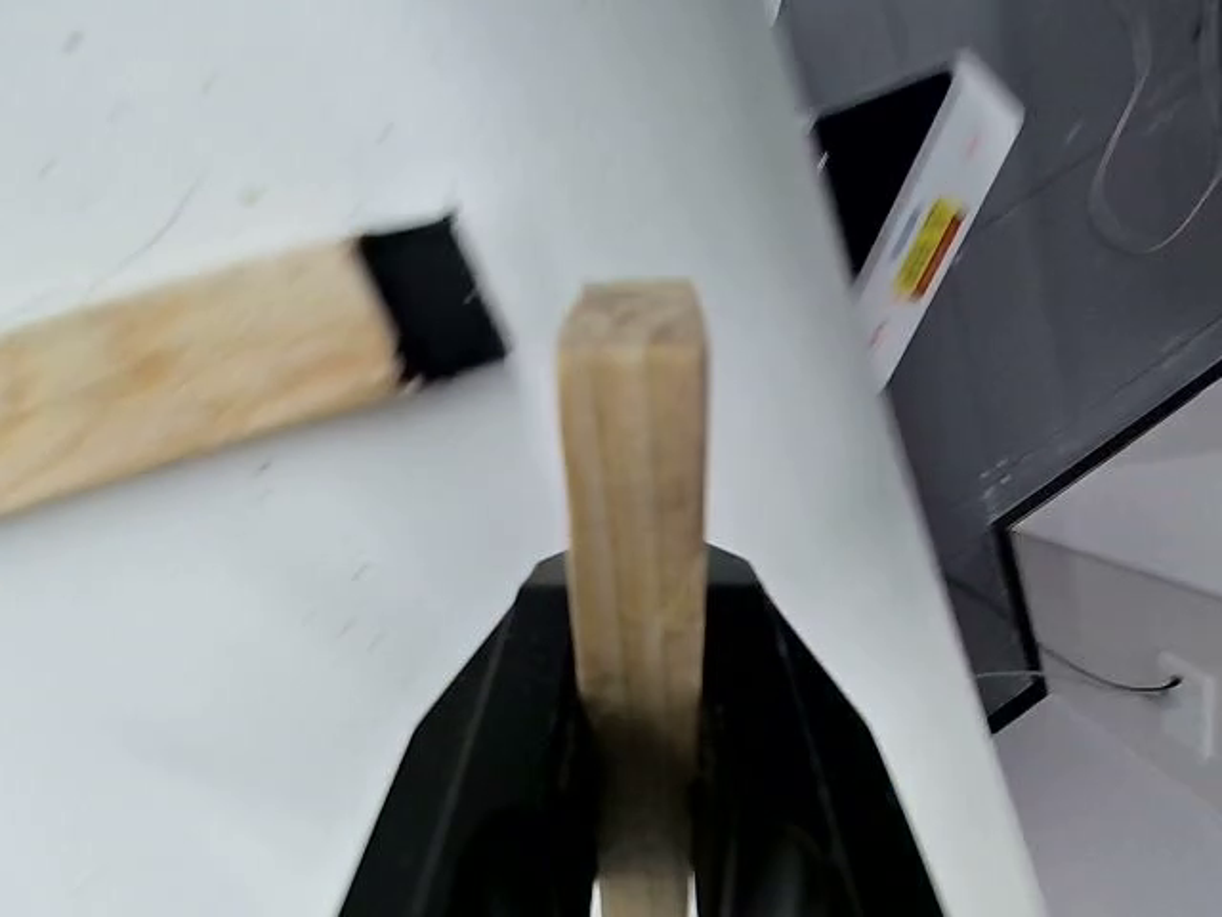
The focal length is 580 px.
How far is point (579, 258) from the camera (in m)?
0.166
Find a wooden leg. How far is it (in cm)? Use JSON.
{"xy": [638, 507], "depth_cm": 5.5}
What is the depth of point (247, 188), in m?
0.138
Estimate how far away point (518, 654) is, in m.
0.065
